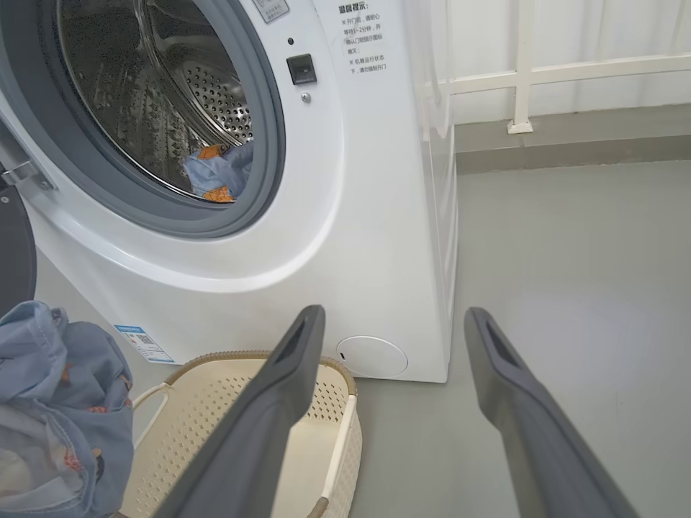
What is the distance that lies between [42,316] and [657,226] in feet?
3.06

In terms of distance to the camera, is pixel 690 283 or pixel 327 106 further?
pixel 690 283

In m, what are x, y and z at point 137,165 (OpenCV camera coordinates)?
(-0.271, -0.124, 0.493)

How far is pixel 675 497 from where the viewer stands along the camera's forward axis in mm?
327

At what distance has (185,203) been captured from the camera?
479 mm

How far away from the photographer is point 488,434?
0.44 meters

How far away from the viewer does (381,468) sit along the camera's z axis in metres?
0.44

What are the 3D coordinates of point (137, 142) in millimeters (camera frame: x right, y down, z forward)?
(-314, -178, 569)

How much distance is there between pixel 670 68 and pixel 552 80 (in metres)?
0.29

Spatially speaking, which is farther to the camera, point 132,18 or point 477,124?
point 477,124

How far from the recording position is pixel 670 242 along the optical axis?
60.5cm

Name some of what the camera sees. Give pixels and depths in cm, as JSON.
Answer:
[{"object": "basket", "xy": [210, 403], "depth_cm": 52.1}, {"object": "door hinge", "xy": [8, 138], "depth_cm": 41.9}]

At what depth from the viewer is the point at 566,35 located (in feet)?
2.66

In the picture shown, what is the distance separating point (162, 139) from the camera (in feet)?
2.01

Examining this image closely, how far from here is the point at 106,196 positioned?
449mm

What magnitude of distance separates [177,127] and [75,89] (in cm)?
20.8

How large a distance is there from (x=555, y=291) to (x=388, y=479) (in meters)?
0.42

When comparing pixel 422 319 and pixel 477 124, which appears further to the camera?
pixel 477 124
